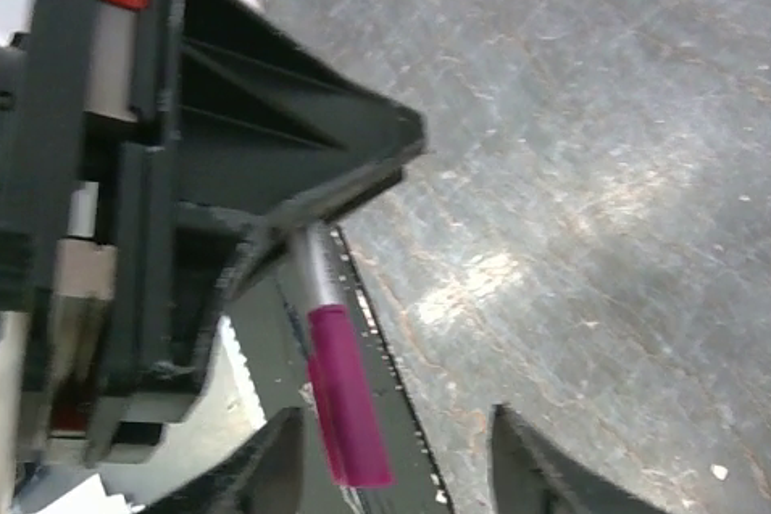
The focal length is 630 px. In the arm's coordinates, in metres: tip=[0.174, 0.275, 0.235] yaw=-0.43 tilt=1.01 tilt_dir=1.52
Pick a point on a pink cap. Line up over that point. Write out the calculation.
Pink cap: pixel (344, 393)
Going straight down, the gripper lands at: (605, 384)
Error right in the picture ≈ -0.010 m
Error up in the picture ≈ 0.007 m
Picture right, in the arm's axes = (cos(yaw), sin(yaw)) = (cos(-0.43), sin(-0.43)) = (0.909, -0.417)
Picture up, in the arm's axes = (-sin(yaw), cos(yaw)) = (0.417, 0.909)
Move = error right · picture right + error up · picture up = -0.010 · (0.909, -0.417) + 0.007 · (0.417, 0.909) = (-0.006, 0.011) m
Goal = tip + move = (0.174, 0.275) + (-0.006, 0.011) = (0.168, 0.286) m
Length of the move = √((-0.006)² + 0.011²) = 0.013 m
Already lined up (within 0.02 m)? 0.013 < 0.02, so yes
